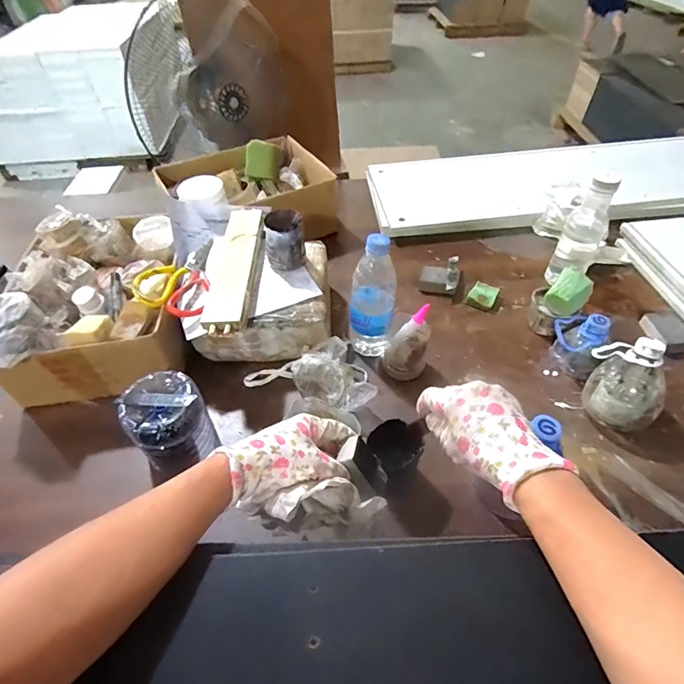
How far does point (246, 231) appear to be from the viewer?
73.1 cm

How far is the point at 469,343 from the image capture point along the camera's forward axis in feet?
2.331

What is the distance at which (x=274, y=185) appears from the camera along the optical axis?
0.950 metres

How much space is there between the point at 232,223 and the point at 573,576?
67.1 cm

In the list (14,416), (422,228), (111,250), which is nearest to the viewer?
(14,416)

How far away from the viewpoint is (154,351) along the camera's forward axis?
0.600m

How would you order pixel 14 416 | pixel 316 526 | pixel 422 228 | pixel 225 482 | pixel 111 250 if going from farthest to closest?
1. pixel 422 228
2. pixel 111 250
3. pixel 14 416
4. pixel 316 526
5. pixel 225 482

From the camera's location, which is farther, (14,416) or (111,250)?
(111,250)

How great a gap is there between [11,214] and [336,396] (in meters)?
1.019

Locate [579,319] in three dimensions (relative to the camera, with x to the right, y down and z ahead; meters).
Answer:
(0.376, -0.036, 0.674)

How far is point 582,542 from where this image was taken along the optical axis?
283 mm

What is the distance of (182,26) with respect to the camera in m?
1.106

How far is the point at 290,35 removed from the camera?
1461mm

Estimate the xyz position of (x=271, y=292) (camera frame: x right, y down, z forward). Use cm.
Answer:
(-11.0, -7.9, 67.0)

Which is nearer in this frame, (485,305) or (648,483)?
(648,483)

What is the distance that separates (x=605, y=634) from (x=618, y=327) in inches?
23.66

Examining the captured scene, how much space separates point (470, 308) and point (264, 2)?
1.306 meters

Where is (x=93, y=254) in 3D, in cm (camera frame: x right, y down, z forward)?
(-43.2, -15.2, 74.0)

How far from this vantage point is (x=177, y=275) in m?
0.661

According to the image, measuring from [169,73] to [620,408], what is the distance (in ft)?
4.206

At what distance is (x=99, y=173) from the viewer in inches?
89.73

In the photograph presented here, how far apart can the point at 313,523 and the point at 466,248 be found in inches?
26.43

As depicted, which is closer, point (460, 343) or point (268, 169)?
point (460, 343)
